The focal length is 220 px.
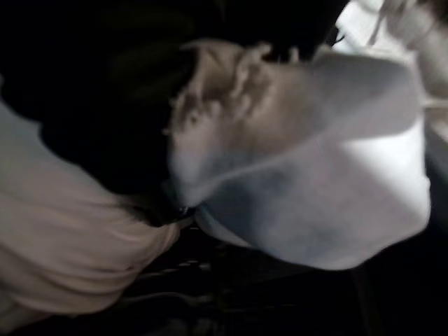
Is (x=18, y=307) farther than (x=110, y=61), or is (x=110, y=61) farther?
(x=18, y=307)

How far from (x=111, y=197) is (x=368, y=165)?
0.088m

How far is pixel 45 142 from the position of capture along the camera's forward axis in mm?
70

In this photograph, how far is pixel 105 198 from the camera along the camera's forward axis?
87mm

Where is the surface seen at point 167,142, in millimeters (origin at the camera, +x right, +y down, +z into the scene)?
(-13, -10, 61)

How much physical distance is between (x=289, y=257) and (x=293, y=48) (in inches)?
2.51

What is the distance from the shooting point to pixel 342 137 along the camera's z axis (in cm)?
6.1

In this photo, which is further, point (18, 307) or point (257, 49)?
point (18, 307)

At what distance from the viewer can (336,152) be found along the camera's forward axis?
6.3 centimetres

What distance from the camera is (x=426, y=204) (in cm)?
6.9

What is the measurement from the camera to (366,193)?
67 mm

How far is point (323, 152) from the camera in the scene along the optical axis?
6.3cm

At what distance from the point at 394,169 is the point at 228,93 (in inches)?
2.02

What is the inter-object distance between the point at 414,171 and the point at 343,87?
0.112 feet

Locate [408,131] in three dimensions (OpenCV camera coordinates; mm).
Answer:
(53, -13, 60)

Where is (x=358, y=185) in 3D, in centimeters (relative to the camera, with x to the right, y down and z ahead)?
(4.4, 0.2, 6.7)

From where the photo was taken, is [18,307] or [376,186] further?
[18,307]

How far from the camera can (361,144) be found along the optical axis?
61 millimetres

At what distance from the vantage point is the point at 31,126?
85 mm

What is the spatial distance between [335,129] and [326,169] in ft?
0.039

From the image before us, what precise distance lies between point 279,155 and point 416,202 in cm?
4.5
